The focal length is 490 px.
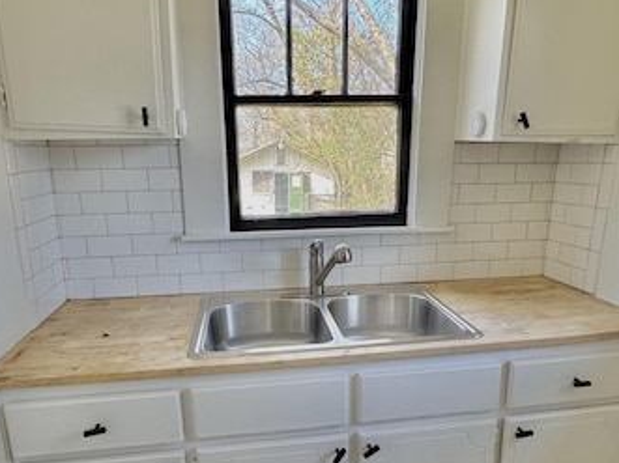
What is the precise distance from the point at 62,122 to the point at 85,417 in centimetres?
81

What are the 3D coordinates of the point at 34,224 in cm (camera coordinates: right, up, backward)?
(-86, 1, -157)

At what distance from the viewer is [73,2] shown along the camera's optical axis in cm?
139

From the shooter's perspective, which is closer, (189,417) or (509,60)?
(189,417)

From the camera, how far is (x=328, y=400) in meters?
1.33

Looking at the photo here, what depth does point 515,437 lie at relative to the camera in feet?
4.71

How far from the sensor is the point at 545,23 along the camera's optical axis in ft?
5.17

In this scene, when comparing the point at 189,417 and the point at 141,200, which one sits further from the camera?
the point at 141,200

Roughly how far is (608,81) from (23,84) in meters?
1.76

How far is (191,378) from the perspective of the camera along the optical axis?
1.26 m

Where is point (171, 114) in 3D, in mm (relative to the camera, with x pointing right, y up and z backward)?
(-411, 338, -1519)

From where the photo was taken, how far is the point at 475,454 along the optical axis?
4.68 ft

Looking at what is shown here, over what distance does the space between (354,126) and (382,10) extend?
42 centimetres

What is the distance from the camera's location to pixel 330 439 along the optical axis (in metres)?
1.35

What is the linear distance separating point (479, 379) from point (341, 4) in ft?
4.53

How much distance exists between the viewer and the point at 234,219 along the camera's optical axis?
6.12 feet

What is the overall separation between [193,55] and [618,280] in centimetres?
166

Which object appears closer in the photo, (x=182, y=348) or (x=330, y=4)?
(x=182, y=348)

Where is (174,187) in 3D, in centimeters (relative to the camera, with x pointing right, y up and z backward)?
(-48, 15, -179)

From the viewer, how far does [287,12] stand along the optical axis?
1812 millimetres

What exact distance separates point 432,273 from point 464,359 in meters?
0.66
